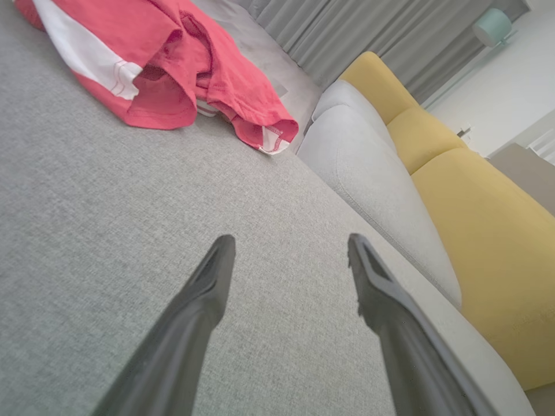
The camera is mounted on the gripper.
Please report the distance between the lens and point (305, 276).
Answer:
Approx. 24.6cm.
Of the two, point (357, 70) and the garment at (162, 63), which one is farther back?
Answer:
Point (357, 70).
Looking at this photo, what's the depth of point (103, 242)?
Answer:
Approx. 15.7cm.
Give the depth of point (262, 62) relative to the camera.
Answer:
Approx. 228.5cm.
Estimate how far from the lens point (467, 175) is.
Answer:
Approx. 123.7cm.
